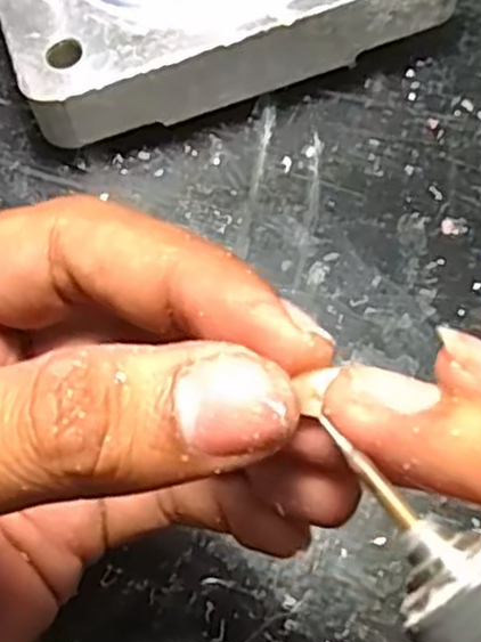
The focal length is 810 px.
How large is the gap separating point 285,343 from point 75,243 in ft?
0.132

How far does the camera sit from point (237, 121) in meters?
0.272

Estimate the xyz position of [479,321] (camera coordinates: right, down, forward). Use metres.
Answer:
(0.072, 0.000, 0.248)

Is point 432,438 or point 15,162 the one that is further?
point 15,162

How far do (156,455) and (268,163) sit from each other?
6.84 inches

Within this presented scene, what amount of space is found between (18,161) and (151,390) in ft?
0.591

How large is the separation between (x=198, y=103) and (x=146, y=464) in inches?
6.65

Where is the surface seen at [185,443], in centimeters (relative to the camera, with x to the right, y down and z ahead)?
(-0.7, 1.6, 10.7)

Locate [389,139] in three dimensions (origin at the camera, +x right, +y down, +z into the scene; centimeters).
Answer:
(4.9, -6.0, 27.1)

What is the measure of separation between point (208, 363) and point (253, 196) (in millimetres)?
158

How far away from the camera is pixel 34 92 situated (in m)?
0.231

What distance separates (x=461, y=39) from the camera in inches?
11.27

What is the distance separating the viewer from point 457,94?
10.98 inches

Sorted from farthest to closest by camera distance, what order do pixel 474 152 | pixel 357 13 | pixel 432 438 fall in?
1. pixel 474 152
2. pixel 357 13
3. pixel 432 438

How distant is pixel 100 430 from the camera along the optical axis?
105 mm

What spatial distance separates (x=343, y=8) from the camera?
0.788 ft

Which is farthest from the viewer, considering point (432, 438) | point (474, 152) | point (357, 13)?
point (474, 152)

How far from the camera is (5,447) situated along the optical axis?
10.4 cm

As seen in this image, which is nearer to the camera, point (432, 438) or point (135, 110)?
point (432, 438)

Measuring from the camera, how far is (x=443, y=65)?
0.282 m

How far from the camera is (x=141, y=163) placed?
0.870 feet

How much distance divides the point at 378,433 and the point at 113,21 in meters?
0.179
